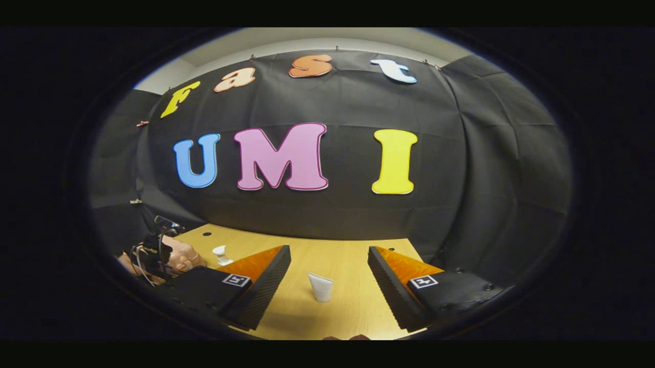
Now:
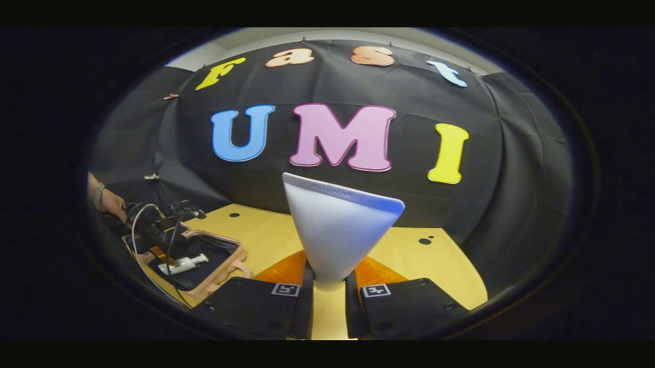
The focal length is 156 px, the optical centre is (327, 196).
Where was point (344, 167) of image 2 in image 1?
[284, 189]
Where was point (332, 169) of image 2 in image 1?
[274, 191]
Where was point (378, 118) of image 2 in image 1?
[309, 136]
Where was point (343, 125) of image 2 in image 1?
[276, 148]
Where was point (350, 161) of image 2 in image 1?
[288, 182]
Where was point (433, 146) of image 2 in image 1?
[375, 157]
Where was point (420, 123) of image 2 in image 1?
[357, 134]
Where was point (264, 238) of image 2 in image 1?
[224, 256]
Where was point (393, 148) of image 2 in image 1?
[328, 165]
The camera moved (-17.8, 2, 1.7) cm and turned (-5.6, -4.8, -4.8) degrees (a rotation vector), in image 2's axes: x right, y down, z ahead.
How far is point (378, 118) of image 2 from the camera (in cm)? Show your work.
In image 1: (309, 136)
Lens distortion: too large to triangulate
Depth by eye ≈ 46.2 cm
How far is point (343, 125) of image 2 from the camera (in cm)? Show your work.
In image 1: (276, 148)
Lens distortion: too large to triangulate
Depth by eye ≈ 49.4 cm
